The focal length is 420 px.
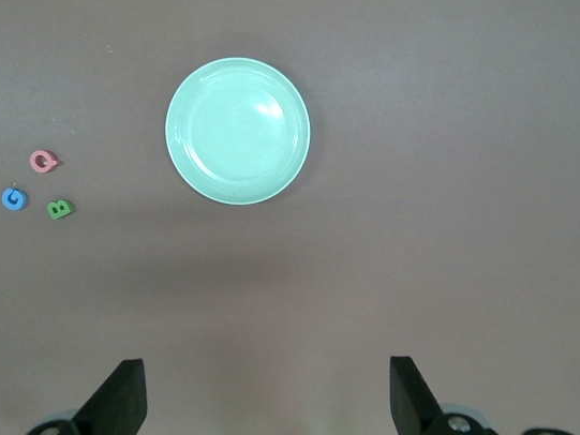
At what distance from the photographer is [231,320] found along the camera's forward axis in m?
0.65

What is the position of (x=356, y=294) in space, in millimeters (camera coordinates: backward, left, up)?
(-632, -101, -117)

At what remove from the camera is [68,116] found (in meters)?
0.59

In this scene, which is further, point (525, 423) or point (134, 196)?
point (525, 423)

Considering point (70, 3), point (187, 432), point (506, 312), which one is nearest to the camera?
point (70, 3)

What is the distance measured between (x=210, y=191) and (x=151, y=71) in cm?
18.7

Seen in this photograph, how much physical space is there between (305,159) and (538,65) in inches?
13.66

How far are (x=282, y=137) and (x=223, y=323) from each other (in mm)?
299

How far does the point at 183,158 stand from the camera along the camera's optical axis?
0.58 metres

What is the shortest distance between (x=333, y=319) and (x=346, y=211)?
171 millimetres

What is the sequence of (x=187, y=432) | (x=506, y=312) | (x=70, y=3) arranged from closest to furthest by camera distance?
(x=70, y=3) < (x=506, y=312) < (x=187, y=432)

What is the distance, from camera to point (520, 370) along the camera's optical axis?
0.65 m

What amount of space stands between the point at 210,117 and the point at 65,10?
0.24m

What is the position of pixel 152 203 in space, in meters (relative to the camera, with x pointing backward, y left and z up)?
(-0.615, 0.203, 0.021)

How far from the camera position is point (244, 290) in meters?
0.64

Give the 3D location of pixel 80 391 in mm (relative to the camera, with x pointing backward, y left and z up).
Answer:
(-679, 342, -285)

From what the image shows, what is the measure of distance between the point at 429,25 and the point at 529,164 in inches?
9.56

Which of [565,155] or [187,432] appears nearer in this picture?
[565,155]

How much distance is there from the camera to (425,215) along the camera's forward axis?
23.85 inches

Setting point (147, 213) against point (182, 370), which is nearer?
point (147, 213)

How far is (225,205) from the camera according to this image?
0.61 metres

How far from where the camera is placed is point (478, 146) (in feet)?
1.92

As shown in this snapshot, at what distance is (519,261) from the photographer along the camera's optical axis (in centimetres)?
61.4
